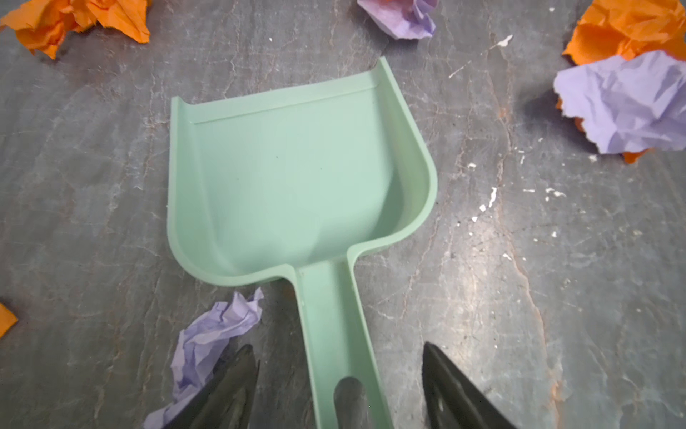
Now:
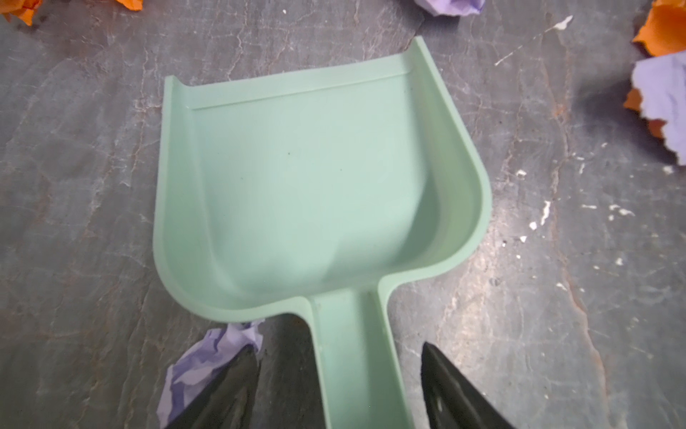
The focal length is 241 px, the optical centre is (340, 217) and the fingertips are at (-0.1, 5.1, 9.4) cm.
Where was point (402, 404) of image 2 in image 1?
[369, 351]
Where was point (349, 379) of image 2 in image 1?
[327, 329]
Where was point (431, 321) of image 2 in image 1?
[399, 289]
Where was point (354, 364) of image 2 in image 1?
[331, 318]
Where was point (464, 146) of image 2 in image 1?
[417, 144]
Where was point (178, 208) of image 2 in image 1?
[186, 203]
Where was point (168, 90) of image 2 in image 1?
[175, 108]
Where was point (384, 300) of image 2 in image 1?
[352, 264]
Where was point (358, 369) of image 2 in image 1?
[335, 323]
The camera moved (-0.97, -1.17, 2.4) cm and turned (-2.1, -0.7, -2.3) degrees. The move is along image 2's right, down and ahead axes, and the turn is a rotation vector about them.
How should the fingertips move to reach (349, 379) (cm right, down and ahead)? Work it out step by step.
Match in image 1: (327, 329)
Lens distortion: small
With the camera's turn undone = (327, 329) rotated by (2.1, 0.7, 2.3) degrees = (326, 318)
Parallax in y = 318 - 379 = -61 px
Pixels from centre = 318 - 217 = 101 px
Depth = (focal length * move down - pixels from centre * move ahead) / parallax = (241 * (-1.17) - 101 * 2.4) / (-61) = (-281.97 - 242.4) / (-61) = -524.37 / (-61) = 8.6 cm
Right of the camera ≈ 0.3 cm
Down from the camera ≈ 5.4 cm
From the fingertips = (right, down, depth) - fingertips = (0.3, 5.4, 8.6) - (-0.1, 5.1, 9.4) = (0.4, 0.3, -0.8) cm
Would the fingertips close on that exact spot? yes
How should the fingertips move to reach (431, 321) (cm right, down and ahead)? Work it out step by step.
Match in image 1: (399, 289)
Lens distortion: small
With the camera's turn undone = (399, 289) rotated by (2.1, 0.7, 2.3) degrees = (399, 282)
Parallax in y = 282 - 321 = -39 px
Pixels from centre = 282 - 217 = 65 px
Depth = (focal length * move down - pixels from centre * move ahead) / parallax = (241 * (-1.17) - 65 * 2.4) / (-39) = (-281.97 - 156) / (-39) = -437.97 / (-39) = 11.2 cm
Right of the camera ≈ 4.3 cm
Down from the camera ≈ 4.5 cm
From the fingertips = (right, down, depth) - fingertips = (4.3, 4.5, 11.2) - (-0.1, 5.1, 9.4) = (4.4, -0.6, 1.8) cm
Would the fingertips close on that exact spot? no
